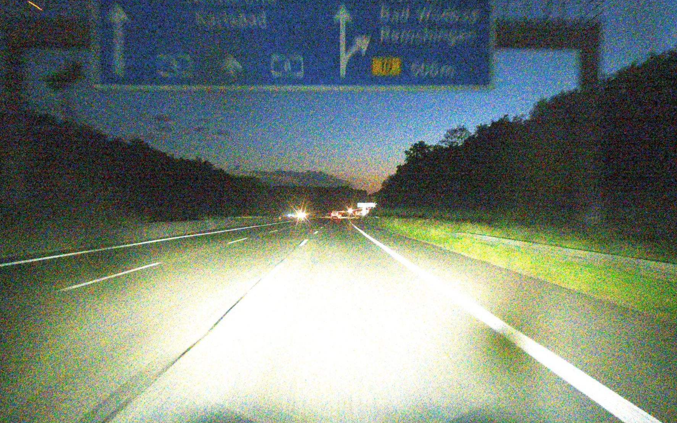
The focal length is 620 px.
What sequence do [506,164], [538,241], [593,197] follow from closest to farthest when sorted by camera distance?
[538,241] < [593,197] < [506,164]

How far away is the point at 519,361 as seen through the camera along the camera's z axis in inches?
257

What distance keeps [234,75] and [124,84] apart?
3710 mm

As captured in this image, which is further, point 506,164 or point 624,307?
point 506,164

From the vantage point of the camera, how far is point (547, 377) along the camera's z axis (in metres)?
5.88

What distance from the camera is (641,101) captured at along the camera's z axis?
50.0m

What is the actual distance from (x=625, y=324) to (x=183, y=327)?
6.24 meters

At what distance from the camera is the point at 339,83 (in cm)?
2083

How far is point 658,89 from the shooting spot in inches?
2181

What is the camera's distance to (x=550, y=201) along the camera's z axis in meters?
28.7

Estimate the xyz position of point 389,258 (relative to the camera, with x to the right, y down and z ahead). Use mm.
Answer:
(1805, 1570, 21710)

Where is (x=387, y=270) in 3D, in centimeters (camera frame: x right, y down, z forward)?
(135, 155, 1702)

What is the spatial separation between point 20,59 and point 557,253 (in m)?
18.6

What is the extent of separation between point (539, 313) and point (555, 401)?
4.86m

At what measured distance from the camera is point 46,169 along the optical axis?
6901 centimetres

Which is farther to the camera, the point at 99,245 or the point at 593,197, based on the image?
the point at 99,245

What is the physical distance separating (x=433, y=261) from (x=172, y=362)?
1521 cm

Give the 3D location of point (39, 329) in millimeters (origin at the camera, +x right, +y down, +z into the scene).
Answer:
(-3799, 1425, 7883)

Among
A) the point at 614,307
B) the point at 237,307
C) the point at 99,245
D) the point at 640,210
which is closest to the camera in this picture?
the point at 237,307

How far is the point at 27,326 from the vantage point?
26.4 ft

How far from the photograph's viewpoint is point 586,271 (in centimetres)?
1298

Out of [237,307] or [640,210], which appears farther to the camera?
[640,210]

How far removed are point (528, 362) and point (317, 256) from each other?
51.8 ft
